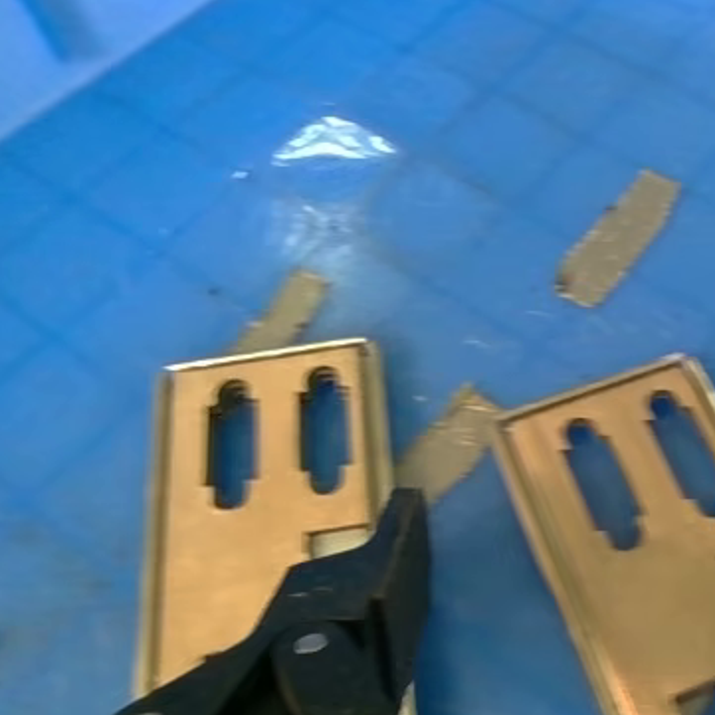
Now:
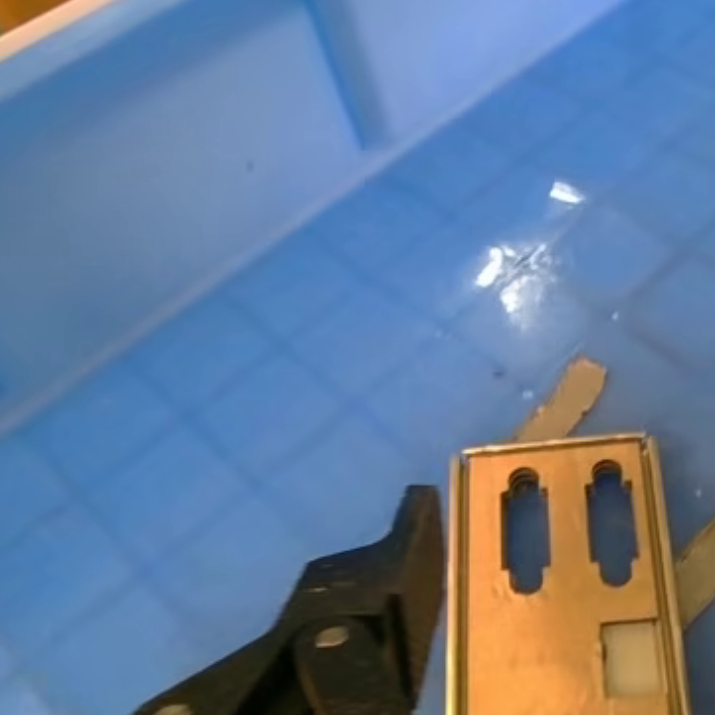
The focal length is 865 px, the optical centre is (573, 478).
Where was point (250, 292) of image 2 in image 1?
out of view
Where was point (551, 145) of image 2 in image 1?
[283, 56]
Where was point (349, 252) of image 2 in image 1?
[53, 175]
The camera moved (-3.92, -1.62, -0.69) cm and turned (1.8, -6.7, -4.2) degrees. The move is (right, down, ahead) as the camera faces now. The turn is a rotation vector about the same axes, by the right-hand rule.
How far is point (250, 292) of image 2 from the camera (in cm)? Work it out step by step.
In image 1: out of view, so can't triangulate
Depth by eye ≈ 24.6 cm
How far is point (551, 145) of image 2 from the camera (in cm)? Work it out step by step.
In image 1: (283, 56)
Lens distortion: small
With the camera's turn undone = (283, 56) rotated by (-1.8, 6.7, 4.2) degrees = (424, 85)
Parallax in x = 424 - 551 = -127 px
Pixels from centre = 424 - 573 = -149 px
Depth = (focal length × move right - pixels from centre × move ahead) / parallax = (865 × (-3.92) - (-149) × (-0.69)) / (-127) = (-3390.8 - 102.81) / (-127) = -3493.61 / (-127) = 27.5 cm
